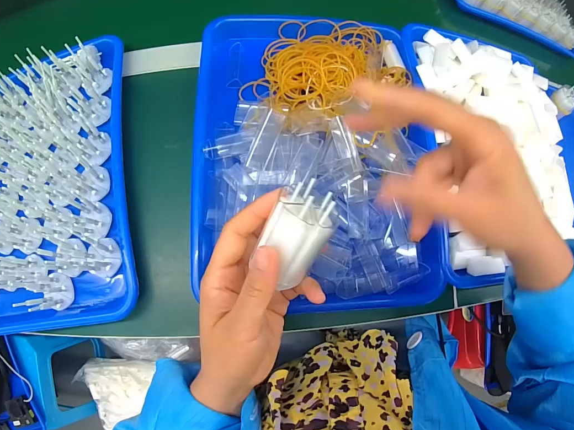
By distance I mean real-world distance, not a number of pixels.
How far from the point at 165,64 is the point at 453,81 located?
0.344 metres

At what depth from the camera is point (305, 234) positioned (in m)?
0.201

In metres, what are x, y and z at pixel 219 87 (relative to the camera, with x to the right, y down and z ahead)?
(-0.072, -0.137, 0.342)

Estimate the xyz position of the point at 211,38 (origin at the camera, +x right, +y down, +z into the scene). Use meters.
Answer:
(-0.086, -0.202, 0.344)

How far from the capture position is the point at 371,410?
211 mm

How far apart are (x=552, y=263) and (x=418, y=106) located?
13.8cm

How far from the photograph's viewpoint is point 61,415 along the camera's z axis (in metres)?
0.613

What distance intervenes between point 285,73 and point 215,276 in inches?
9.28

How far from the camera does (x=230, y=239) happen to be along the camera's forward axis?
219 mm

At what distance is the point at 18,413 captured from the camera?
50.4 centimetres

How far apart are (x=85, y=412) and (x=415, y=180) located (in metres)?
1.037

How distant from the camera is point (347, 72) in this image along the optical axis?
0.341m

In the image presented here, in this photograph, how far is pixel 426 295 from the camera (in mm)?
318

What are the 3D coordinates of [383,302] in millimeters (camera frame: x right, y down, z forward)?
(96, 86, 318)

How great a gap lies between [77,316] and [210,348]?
7.21 inches

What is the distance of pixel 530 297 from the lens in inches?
7.76

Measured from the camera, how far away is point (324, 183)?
31.2 cm
